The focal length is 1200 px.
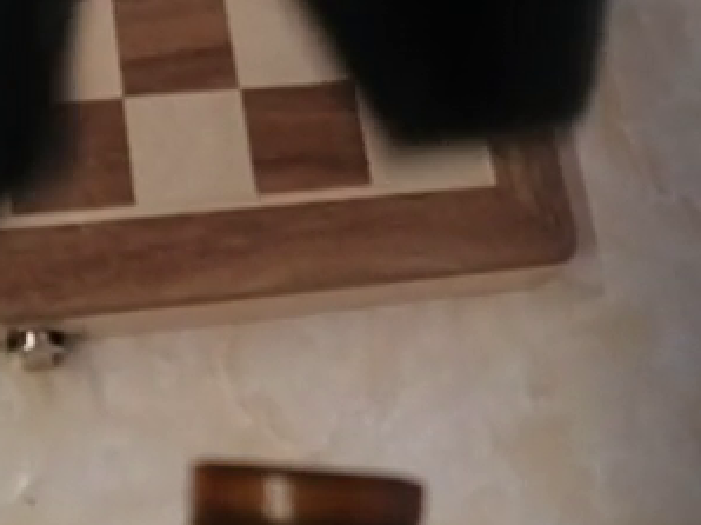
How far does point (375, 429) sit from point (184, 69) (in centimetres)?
10.7

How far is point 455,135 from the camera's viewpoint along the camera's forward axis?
87mm

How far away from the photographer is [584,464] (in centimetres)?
32.5

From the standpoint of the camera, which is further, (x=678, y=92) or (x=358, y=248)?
(x=678, y=92)

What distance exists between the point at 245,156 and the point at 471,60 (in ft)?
0.727

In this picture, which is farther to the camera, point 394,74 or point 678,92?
point 678,92

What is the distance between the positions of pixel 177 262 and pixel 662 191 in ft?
0.500

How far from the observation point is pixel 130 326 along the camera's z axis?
0.300 metres

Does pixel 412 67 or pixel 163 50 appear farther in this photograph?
pixel 163 50

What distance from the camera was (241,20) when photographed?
0.316m

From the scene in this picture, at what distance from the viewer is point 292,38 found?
12.49 inches

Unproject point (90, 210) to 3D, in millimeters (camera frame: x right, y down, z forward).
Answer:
(-64, -13, 291)

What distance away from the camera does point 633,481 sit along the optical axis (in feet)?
1.072

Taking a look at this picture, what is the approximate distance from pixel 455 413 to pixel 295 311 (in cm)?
5.1

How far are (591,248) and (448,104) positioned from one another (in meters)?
0.266

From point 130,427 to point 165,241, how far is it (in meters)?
0.049

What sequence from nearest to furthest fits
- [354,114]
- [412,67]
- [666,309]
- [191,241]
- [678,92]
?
[412,67], [191,241], [354,114], [666,309], [678,92]

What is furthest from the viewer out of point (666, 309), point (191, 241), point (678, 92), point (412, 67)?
point (678, 92)

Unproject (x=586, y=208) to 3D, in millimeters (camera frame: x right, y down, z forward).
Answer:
(69, -16, 350)

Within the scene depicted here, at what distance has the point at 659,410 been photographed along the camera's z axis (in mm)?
335

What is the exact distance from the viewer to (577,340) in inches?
13.23

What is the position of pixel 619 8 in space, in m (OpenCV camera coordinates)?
(0.086, -0.080, 0.375)

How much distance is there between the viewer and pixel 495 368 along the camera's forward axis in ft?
1.076
